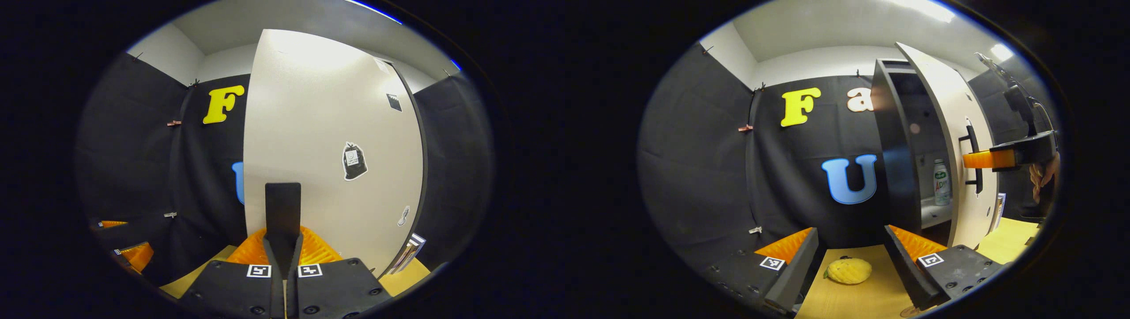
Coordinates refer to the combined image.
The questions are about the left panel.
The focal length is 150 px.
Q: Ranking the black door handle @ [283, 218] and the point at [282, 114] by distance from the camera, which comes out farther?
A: The point at [282, 114]
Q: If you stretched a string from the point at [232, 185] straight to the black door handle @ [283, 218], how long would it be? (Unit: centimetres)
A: Around 66.8 cm
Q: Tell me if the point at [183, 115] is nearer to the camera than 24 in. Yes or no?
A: No
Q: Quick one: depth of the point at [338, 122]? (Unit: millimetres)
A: Around 155 mm
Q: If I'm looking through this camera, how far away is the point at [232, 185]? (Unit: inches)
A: Around 28.7 in
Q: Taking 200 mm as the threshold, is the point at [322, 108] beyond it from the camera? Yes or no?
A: No
